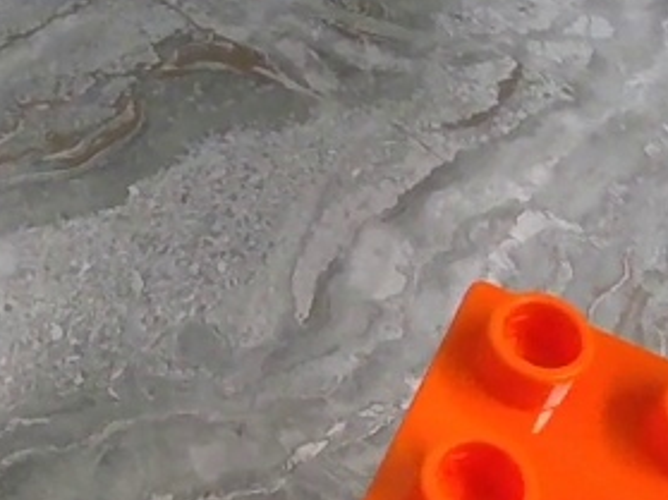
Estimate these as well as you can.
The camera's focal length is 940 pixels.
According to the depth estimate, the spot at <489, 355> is 8.3 centimetres from the camera.
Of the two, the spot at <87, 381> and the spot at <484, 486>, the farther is the spot at <87, 381>.
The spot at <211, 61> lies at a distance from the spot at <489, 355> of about 20.8 centimetres.
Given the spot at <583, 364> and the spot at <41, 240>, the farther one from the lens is the spot at <41, 240>.
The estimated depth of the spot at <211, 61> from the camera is 27.5 centimetres.
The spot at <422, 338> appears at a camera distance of 21.9 centimetres.
